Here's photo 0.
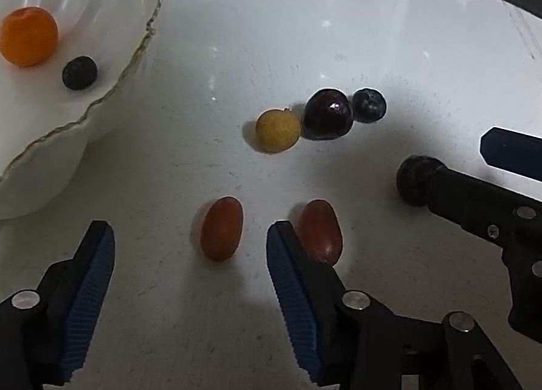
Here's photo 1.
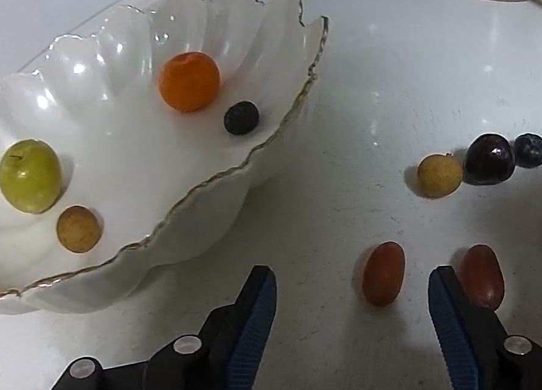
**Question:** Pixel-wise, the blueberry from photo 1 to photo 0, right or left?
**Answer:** left

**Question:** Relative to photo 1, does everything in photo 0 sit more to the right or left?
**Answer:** left

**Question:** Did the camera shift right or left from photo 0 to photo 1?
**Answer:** left

